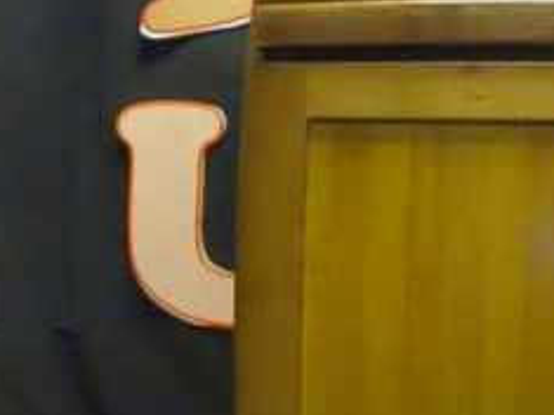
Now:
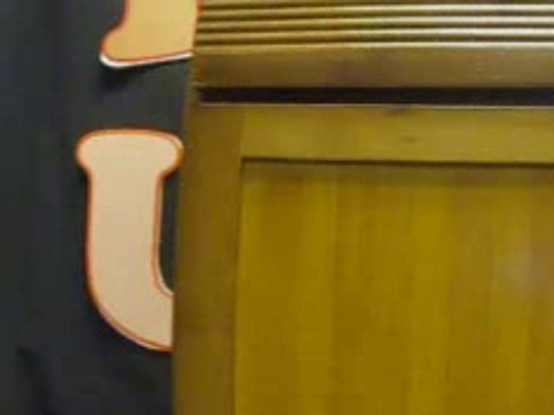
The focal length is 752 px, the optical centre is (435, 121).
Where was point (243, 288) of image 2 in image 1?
[311, 253]
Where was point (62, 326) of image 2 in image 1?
[103, 304]
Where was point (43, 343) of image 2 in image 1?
[83, 322]
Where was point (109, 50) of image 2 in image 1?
[149, 22]
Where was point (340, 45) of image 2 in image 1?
[408, 2]
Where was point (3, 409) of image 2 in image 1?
[43, 389]
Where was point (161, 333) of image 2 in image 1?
[210, 307]
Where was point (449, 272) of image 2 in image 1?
[524, 234]
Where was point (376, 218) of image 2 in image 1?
[448, 178]
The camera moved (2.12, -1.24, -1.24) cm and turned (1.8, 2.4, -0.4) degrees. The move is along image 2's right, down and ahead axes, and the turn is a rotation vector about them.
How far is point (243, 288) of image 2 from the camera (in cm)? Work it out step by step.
Same point in image 1: (311, 253)
Lens distortion: too large to triangulate
Depth ≈ 38.4 cm
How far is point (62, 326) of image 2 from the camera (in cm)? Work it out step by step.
Same point in image 1: (103, 304)
Lens distortion: too large to triangulate
Depth ≈ 92.2 cm
